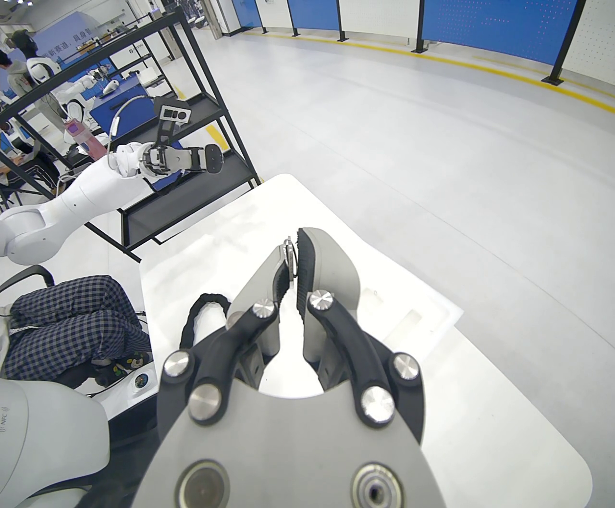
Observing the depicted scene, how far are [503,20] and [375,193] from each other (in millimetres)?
2121

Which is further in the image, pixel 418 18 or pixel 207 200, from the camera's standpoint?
pixel 418 18

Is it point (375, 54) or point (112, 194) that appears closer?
point (112, 194)

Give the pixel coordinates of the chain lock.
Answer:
[202,308]

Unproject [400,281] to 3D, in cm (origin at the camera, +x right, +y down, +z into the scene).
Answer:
(21.3, 8.1, 48.0)

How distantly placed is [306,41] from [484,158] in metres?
3.615

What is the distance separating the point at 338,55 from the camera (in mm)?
2896

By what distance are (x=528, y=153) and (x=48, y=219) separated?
2269 mm

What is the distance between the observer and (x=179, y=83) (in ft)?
11.726

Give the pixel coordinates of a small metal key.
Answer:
[290,250]

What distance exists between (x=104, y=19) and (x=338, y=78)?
4873 millimetres

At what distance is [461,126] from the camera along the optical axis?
5.295ft

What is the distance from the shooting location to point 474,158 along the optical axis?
4.630 ft

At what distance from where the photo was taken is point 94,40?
149.13 inches

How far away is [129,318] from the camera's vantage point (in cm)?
96.5

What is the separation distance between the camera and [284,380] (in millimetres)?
457

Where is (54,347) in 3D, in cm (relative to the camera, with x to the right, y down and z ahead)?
(-81.2, 34.4, 69.3)

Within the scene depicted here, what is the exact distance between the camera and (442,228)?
1.200 metres

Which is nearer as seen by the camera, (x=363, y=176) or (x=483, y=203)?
(x=483, y=203)
